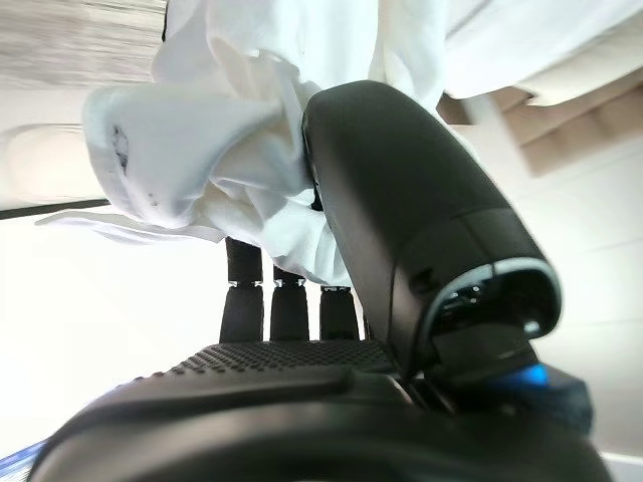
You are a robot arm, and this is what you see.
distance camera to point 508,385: 5 centimetres
